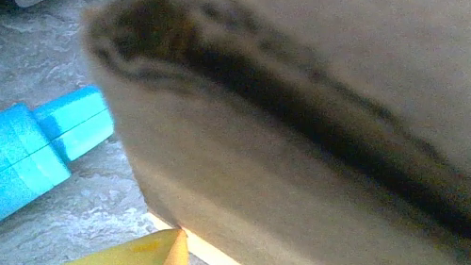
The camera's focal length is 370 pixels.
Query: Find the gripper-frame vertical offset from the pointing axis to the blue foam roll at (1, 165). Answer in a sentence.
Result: Aligning the fingers with the blue foam roll at (1, 165), as seen in the wrist camera, takes a vertical move of 0.2 inches up.
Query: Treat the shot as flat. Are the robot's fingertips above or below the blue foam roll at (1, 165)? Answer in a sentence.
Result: The robot's fingertips appear below the blue foam roll at (1, 165) in the shot.
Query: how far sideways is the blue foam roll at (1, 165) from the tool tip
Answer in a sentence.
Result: The lateral move that lines the hand up with the blue foam roll at (1, 165) is 3.1 inches to the left.
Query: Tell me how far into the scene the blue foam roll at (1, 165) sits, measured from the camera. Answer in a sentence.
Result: As far as I can tell, the blue foam roll at (1, 165) is 4.6 inches from the camera.
